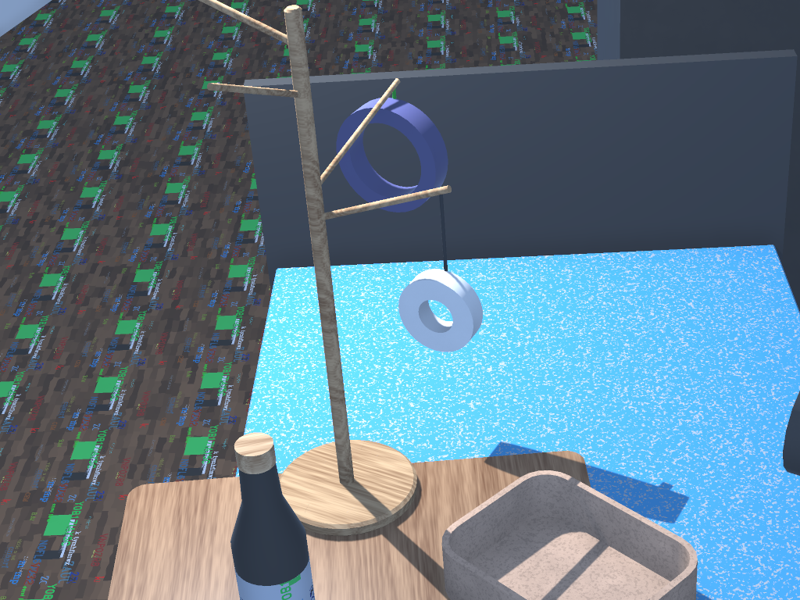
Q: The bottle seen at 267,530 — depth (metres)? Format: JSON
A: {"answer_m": 1.13}
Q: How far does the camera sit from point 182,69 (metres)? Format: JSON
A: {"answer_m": 4.86}
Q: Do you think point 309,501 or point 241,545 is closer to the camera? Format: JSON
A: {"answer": "point 241,545"}
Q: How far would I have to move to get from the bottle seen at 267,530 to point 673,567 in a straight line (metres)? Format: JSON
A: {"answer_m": 0.37}
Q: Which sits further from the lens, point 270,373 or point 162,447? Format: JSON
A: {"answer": "point 162,447"}
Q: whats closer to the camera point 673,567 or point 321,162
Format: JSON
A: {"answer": "point 673,567"}
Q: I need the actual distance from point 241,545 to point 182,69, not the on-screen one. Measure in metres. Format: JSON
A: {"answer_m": 3.88}
